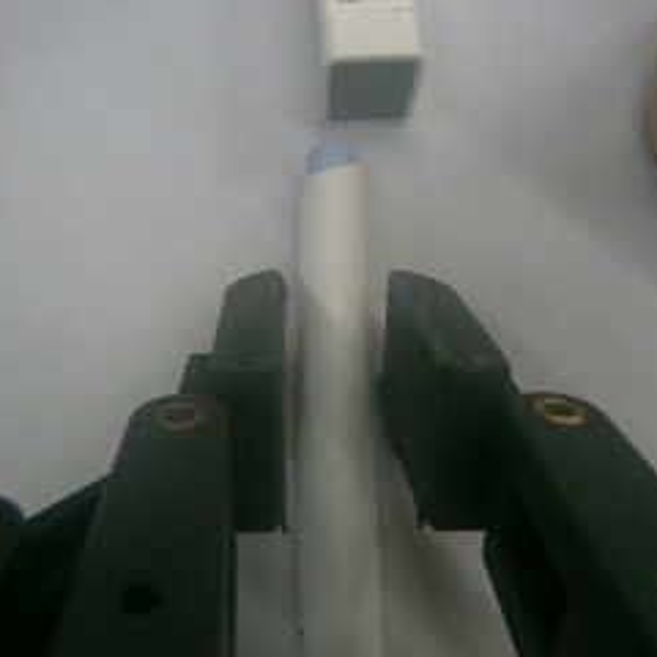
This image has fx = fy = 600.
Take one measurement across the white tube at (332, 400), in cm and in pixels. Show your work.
True span ~ 1.1 cm
Edge pixels: (303, 401), (371, 399)
Apparent span = sqrt((371 - 303)**2 + (401 - 399)**2) = 68 px
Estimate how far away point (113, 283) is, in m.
0.116
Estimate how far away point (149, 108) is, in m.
0.132
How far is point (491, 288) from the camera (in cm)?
11.4
